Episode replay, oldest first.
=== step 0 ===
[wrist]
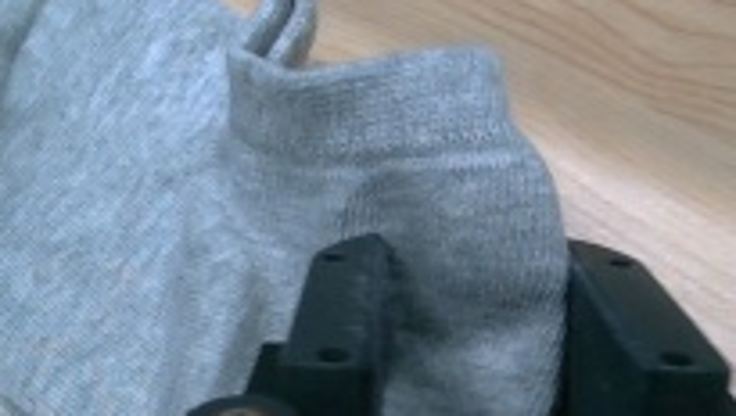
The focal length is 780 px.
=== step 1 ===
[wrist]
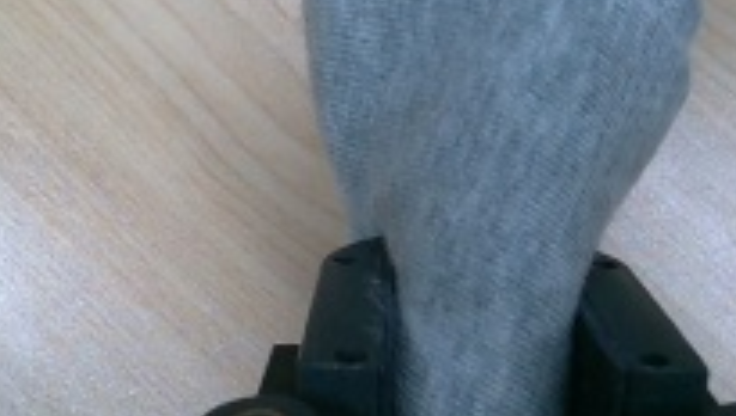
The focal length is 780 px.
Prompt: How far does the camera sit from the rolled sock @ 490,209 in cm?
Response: 8.1 centimetres

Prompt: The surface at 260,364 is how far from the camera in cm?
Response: 13.5 centimetres

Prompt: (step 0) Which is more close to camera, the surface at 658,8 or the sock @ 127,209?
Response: the sock @ 127,209

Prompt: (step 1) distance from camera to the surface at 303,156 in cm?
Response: 14.1 centimetres

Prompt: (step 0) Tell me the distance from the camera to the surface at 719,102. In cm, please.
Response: 13.2 centimetres

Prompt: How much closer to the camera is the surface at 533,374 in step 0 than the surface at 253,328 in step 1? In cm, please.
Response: 4.8 centimetres

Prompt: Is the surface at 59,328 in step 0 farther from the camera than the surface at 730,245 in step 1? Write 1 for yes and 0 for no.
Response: 0

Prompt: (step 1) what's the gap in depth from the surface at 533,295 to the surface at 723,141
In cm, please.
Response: 5.9 centimetres

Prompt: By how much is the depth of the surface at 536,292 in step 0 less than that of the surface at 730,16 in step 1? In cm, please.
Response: 5.7 centimetres

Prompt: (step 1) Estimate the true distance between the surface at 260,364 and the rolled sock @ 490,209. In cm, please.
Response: 6.8 centimetres

